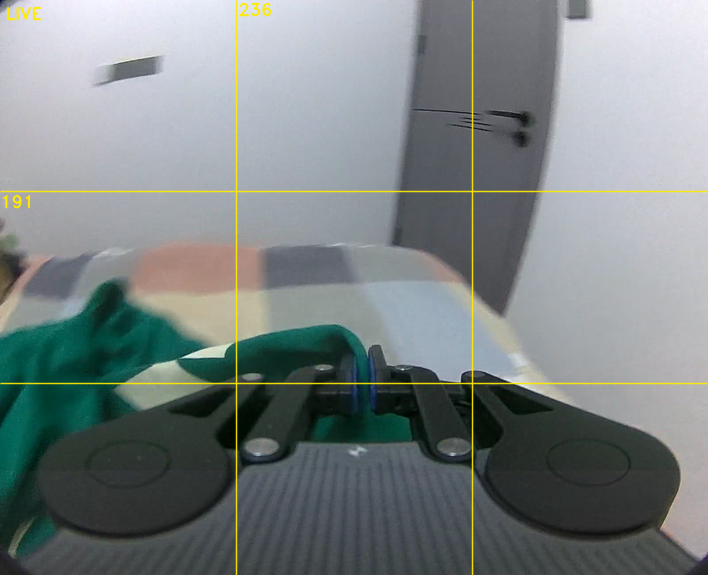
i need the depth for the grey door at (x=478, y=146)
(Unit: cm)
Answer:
Its depth is about 118.3 centimetres.
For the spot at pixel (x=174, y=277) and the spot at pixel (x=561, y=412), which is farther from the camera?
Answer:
The spot at pixel (x=174, y=277) is the farther one.
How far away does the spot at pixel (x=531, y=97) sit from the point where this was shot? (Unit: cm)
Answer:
Somewhere near 92.0 centimetres.
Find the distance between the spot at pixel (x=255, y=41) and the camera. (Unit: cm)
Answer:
About 117.2 centimetres from the camera.
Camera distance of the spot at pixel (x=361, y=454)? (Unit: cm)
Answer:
5.6 centimetres or so.
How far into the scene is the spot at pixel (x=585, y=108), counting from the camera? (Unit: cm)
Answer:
The camera is 74.2 centimetres from the spot at pixel (x=585, y=108).
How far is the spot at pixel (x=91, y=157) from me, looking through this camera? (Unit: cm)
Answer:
About 112.5 centimetres from the camera.
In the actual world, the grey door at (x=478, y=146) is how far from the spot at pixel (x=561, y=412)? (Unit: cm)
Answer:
It comes to 133.1 centimetres.
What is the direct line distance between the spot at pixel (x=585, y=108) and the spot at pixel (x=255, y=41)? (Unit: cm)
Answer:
Estimated: 137.9 centimetres.
